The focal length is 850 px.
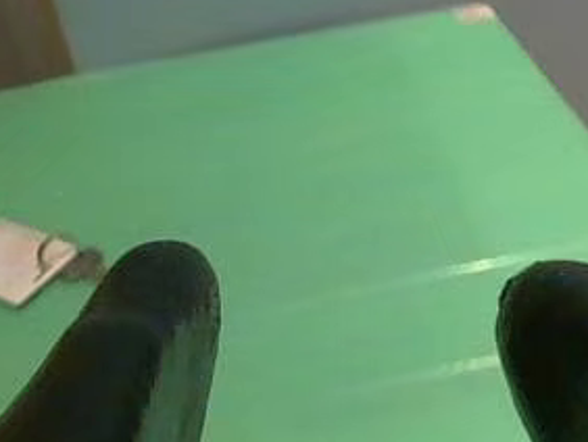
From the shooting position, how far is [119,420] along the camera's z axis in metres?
0.064

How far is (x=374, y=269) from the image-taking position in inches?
18.62

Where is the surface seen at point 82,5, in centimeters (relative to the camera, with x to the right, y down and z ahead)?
(-16.2, -16.5, 65.3)

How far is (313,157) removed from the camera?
1.837 ft

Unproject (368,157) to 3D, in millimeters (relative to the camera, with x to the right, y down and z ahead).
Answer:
(48, -41, 556)

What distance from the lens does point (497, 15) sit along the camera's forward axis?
0.742m

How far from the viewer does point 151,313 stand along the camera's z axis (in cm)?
7.9

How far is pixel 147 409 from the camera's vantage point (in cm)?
6.7

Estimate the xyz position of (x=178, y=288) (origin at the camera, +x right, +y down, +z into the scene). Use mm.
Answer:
(-12, 7, 88)

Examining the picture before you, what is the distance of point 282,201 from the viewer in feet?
1.730

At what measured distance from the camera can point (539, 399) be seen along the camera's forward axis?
0.309 feet

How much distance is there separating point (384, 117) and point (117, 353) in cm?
53.1

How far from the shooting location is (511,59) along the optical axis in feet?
2.080
